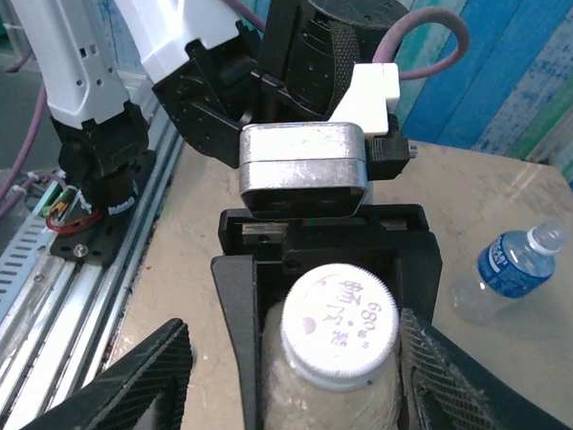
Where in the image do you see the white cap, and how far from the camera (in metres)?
(341, 328), 0.093 metres

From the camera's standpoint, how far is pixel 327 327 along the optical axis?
93mm

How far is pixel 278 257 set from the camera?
0.576 feet

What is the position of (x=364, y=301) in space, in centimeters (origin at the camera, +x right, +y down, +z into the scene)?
(2.0, 2.2, 9.6)

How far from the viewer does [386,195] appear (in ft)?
1.95

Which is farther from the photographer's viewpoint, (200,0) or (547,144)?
(547,144)

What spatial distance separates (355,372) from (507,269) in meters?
0.38

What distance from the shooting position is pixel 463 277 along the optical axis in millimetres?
469

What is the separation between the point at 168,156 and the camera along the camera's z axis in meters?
0.57

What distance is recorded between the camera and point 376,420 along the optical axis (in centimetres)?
13.5

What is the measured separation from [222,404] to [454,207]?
0.46 meters

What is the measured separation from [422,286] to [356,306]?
0.07m

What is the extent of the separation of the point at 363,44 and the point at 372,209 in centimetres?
7.9

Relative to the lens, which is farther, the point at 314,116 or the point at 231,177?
the point at 231,177

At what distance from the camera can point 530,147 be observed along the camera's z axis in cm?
78.8

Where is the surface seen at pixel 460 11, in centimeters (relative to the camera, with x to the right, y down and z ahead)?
(27.8, -32.4, 58.7)

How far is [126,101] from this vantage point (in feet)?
1.30

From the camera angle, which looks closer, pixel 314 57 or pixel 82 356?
pixel 314 57
